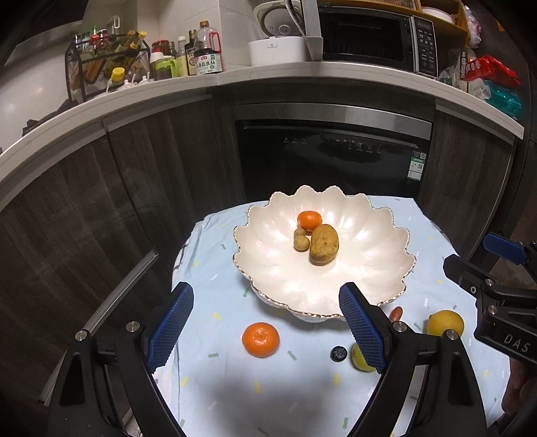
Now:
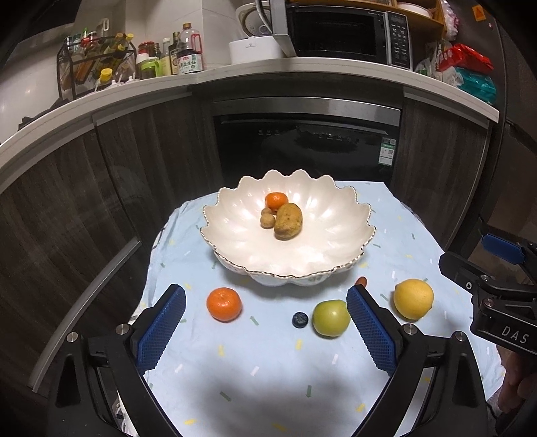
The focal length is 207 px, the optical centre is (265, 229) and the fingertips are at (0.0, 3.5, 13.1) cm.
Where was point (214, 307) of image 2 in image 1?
[251, 343]
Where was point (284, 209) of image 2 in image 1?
[320, 232]
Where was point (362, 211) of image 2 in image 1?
[401, 237]
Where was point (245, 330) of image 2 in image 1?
[282, 366]
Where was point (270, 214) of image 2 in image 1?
[304, 236]
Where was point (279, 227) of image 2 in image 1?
[316, 253]
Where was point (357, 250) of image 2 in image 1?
[398, 282]
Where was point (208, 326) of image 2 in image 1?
[243, 362]
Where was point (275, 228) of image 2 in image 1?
[310, 252]
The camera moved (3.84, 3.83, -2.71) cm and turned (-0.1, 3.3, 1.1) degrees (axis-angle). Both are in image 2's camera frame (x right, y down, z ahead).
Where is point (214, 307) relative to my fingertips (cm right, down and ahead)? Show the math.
Same point in image 1: (251, 343)
Lens distortion: too large to triangulate
Depth ≈ 24.0 cm
Right of the camera ≈ -6.4 cm
Down from the camera ≈ 9.7 cm
Offset = (right, down, depth) − fingertips = (-6.4, 9.7, 24.0) − (0.0, 3.5, 13.1) = (-6.4, 6.2, 10.9) cm
Would closing now pinch that exact spot? no
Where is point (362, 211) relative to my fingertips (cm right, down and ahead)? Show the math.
Same point in image 1: (401, 237)
Lens distortion: too large to triangulate
Depth ≈ 33.0 cm
Right of the camera ≈ 16.8 cm
Down from the camera ≈ -3.0 cm
Offset = (right, down, depth) − fingertips = (16.8, -3.0, 33.0) − (0.0, 3.5, 13.1) = (16.8, -6.5, 19.9) cm
Would closing now pinch that exact spot? no
